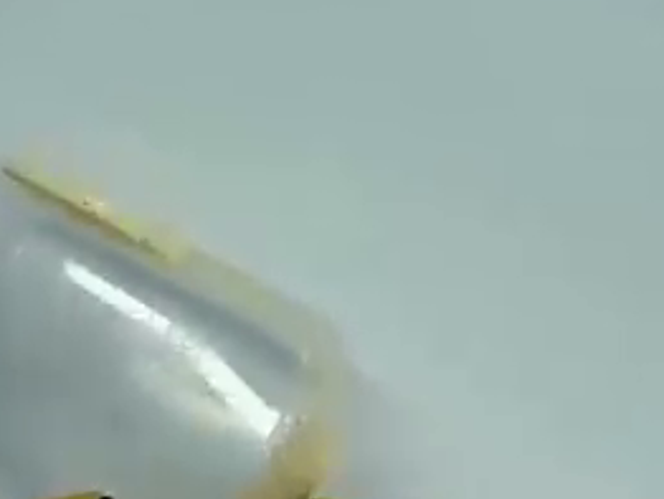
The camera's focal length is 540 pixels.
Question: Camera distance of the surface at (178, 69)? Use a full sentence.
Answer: The surface at (178, 69) lies at roughly 25.8 centimeters from the camera.

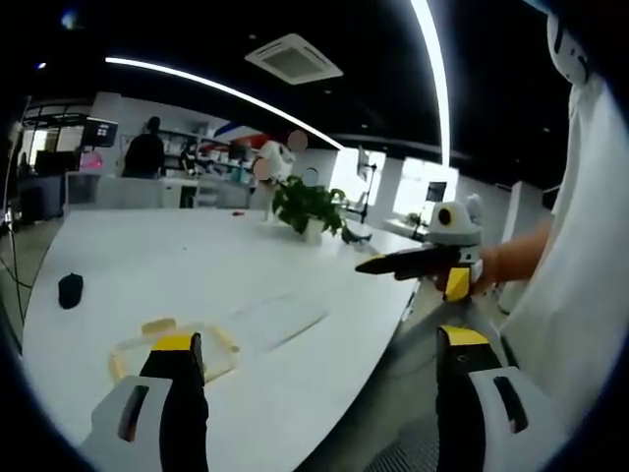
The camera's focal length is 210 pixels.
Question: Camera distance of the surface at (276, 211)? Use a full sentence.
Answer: The surface at (276, 211) lies at roughly 95.0 centimeters from the camera.

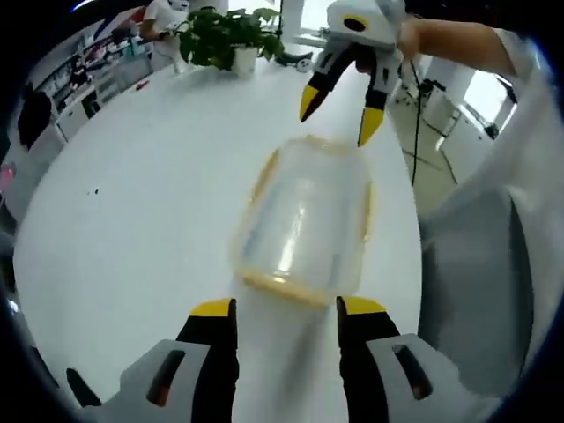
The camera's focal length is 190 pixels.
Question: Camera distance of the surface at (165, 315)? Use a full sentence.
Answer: The surface at (165, 315) lies at roughly 15.7 centimeters from the camera.

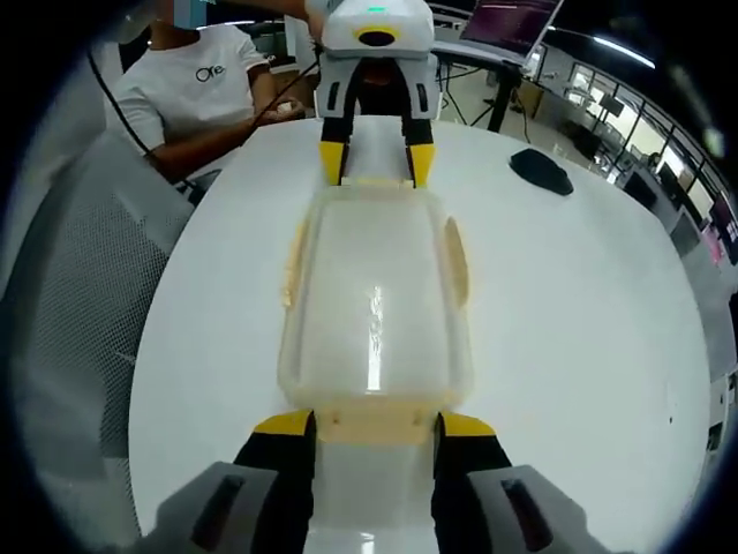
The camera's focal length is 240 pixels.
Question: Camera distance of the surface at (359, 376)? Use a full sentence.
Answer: The surface at (359, 376) lies at roughly 12.2 centimeters from the camera.

